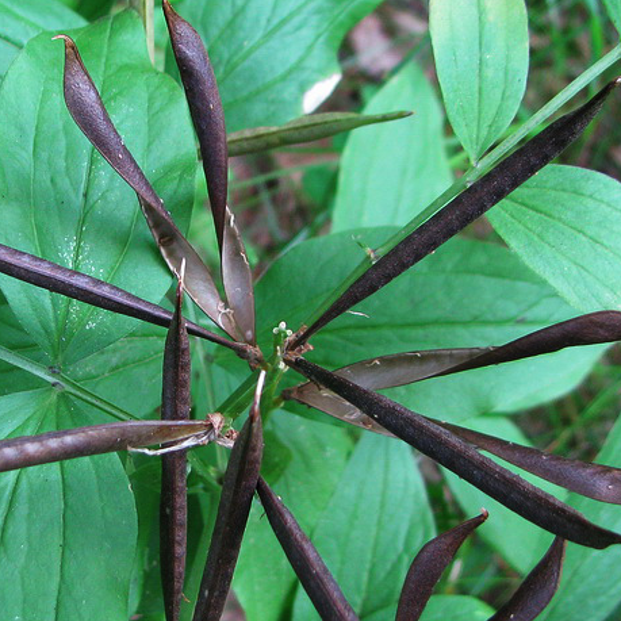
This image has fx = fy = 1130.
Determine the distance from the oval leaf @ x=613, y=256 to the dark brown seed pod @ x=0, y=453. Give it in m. 0.103 m
